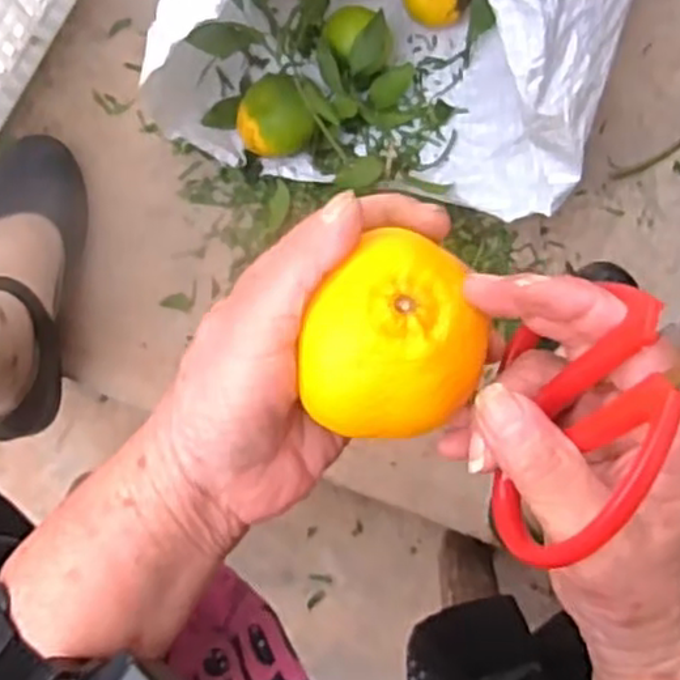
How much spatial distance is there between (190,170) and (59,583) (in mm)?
481

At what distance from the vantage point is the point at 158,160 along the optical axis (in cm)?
71.4

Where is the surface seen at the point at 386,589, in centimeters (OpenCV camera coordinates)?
(4.2, 22.6, 82.2)

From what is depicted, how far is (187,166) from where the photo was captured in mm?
717

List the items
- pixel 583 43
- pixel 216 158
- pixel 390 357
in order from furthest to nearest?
pixel 216 158 > pixel 583 43 > pixel 390 357

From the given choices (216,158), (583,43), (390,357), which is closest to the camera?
(390,357)

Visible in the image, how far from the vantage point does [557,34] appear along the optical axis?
0.527m

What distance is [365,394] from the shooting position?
0.290 m

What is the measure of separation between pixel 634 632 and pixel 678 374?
0.096 metres

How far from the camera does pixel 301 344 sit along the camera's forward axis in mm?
297

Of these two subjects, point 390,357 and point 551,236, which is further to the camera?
point 551,236

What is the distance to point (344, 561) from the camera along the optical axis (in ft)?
2.722

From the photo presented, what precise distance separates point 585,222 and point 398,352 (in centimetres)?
49.8

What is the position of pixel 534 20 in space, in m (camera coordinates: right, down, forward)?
(0.116, -0.193, 0.491)

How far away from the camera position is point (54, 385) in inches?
26.40

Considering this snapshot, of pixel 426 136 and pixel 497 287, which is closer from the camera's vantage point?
pixel 497 287

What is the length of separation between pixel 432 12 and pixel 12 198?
15.05 inches

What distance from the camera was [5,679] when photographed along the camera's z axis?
289 millimetres

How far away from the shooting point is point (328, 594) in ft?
2.716

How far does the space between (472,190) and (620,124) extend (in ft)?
0.516

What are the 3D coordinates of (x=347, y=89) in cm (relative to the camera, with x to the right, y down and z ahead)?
(0.6, -20.9, 68.0)

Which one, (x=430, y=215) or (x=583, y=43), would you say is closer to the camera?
(x=430, y=215)
